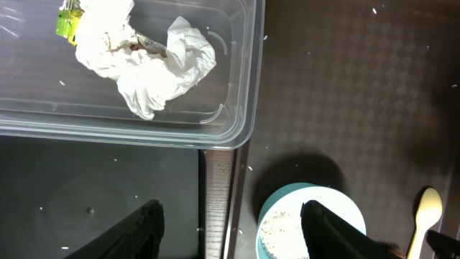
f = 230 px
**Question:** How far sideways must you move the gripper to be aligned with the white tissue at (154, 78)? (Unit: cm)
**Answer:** left by 6.5

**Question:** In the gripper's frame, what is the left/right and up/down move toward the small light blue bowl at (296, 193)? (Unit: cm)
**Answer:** right by 6.7, down by 9.2

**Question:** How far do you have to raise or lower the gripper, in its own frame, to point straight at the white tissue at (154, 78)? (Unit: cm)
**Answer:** up by 2.5

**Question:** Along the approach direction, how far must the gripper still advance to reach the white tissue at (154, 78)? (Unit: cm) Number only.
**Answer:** 12.5

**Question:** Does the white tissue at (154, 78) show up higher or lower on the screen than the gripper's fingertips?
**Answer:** higher

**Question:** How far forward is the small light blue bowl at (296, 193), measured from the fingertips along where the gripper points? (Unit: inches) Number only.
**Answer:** 4.6

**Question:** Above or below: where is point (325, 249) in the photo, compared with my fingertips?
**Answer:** below

